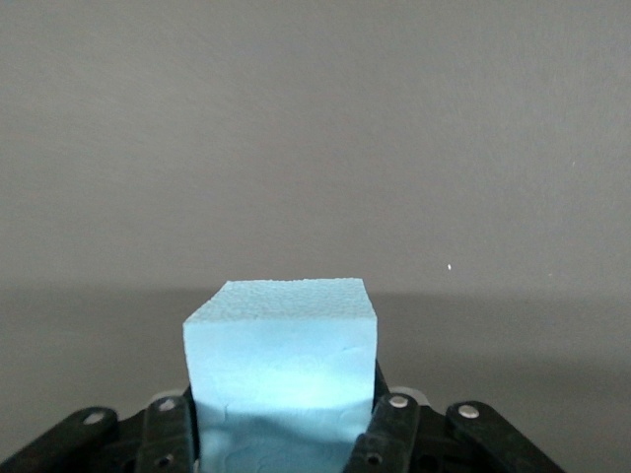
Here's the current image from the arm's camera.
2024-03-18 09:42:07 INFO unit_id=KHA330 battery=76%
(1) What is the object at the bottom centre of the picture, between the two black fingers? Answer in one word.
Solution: Block
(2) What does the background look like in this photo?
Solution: It is a plain grey surface with a darker band of shadow across it.
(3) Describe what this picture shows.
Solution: A black gripper is around a light blue block, which is brightly lit on its front face, against a plain grey background.
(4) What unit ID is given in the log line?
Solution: The unit ID is KHA330.
(5) Distance from the point at (245, 159) to the point at (563, 236), in cm?
Solution: 22.6
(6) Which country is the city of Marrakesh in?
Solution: Morocco
(7) Given the point at (29, 345) and the light blue block at (280, 339), return the one farther from the camera.
Solution: point at (29, 345)
(8) distance the light blue block at (280, 339) and the point at (38, 171)
(Unit: cm)
Solution: 24.9
(9) Estimate how far from the lens the point at (245, 159) is. (Unit: cm)
Solution: 26.1
